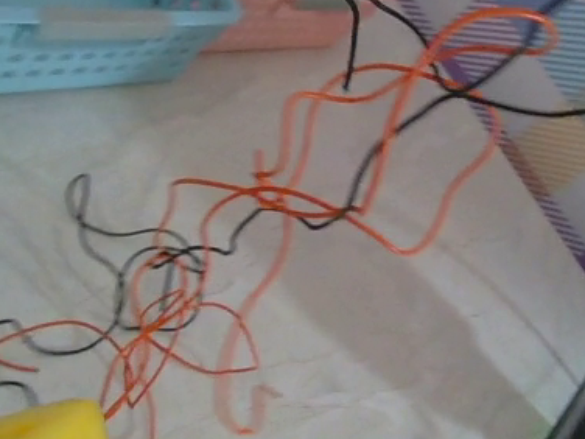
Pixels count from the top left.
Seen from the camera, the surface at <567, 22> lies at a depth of 697 millimetres.
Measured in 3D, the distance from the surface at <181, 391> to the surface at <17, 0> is 278 millimetres.
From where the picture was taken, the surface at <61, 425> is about 85 millimetres away.
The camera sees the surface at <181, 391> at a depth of 352 millimetres.
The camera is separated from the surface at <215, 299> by 394 millimetres.
